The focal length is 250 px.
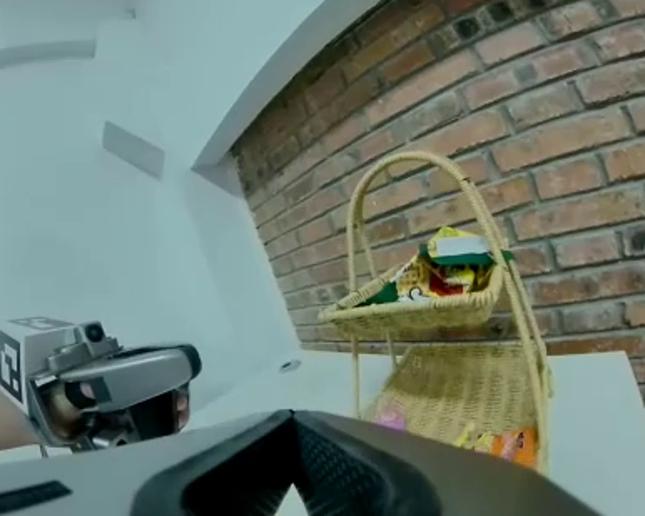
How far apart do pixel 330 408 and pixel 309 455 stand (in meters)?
0.389

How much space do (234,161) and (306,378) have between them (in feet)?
2.359

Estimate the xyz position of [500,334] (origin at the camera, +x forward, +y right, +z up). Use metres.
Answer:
(0.430, 0.349, -0.140)

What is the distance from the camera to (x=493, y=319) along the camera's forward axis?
43.5 cm

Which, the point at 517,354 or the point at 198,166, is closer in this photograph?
the point at 517,354

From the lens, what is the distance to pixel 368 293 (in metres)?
0.302

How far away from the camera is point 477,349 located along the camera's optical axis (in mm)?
353

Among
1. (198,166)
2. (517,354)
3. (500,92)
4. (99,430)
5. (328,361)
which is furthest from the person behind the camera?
(198,166)

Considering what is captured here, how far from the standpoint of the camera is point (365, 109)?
50.1cm

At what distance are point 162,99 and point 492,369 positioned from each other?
3.376 feet

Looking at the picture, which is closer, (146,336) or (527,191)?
(527,191)

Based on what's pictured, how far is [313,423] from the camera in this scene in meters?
0.089

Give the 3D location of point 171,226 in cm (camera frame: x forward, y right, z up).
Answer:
(65.6, -43.1, 9.9)

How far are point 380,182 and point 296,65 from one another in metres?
0.312

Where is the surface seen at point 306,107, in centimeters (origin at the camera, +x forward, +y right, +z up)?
(58.5, -3.4, 37.1)

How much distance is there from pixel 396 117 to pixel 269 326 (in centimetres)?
66.2

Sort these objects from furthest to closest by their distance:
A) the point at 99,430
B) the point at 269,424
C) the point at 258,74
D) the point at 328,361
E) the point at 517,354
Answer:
1. the point at 328,361
2. the point at 258,74
3. the point at 517,354
4. the point at 99,430
5. the point at 269,424

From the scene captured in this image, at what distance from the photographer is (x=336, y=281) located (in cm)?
66.4

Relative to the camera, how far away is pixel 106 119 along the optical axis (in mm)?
595

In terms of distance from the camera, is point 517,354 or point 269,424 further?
point 517,354

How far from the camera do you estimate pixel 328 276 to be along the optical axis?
67.9 cm

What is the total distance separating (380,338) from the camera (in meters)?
0.613

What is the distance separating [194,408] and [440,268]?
681mm
